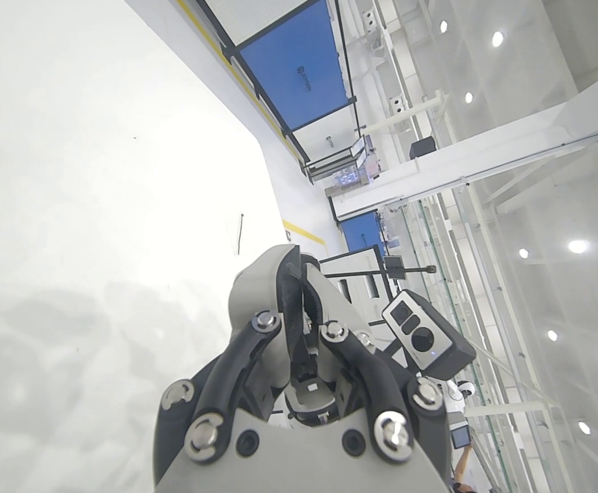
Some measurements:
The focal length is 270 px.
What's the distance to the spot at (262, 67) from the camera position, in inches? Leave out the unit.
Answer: 91.7
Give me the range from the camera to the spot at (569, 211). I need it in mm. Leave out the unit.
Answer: 2753
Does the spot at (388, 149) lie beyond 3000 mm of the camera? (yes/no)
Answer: Yes
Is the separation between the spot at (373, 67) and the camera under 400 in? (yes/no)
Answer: Yes
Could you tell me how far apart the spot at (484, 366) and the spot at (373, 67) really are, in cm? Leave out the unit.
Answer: 537.4
